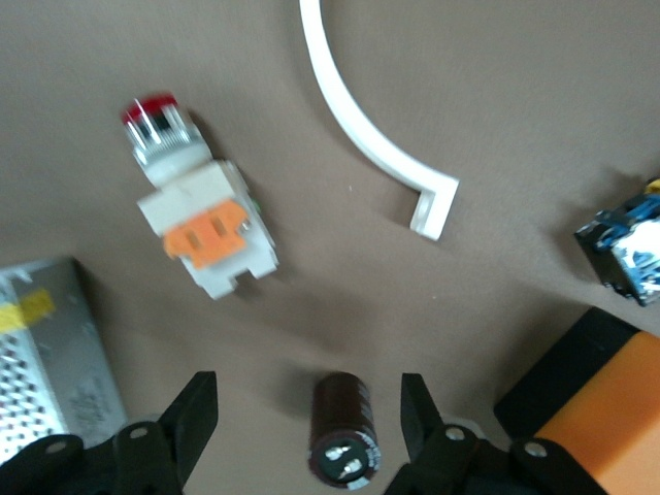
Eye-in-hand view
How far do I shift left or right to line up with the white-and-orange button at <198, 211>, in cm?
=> left 4 cm
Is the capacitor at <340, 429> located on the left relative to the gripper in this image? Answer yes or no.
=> no
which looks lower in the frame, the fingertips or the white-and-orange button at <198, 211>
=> the fingertips
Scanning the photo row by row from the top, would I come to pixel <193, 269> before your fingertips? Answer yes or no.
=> yes
